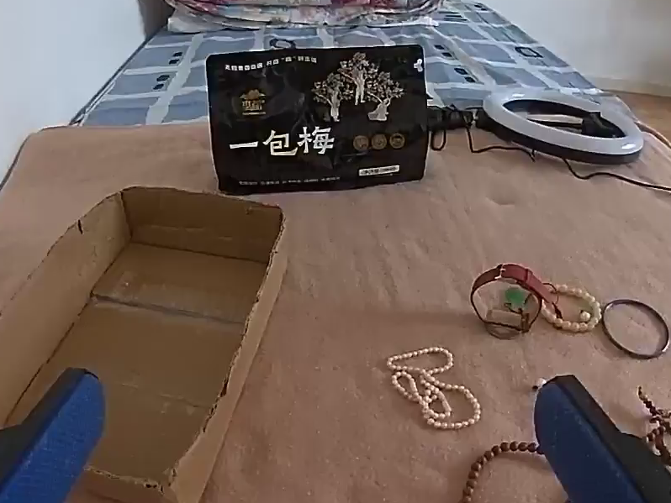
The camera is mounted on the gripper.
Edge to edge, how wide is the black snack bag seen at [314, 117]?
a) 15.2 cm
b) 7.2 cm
a)

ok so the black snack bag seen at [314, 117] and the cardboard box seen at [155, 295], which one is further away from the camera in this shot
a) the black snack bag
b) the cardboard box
a)

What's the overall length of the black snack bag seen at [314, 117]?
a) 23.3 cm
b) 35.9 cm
a)

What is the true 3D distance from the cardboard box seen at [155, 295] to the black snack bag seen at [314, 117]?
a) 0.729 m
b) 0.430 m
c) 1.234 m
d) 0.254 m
d)

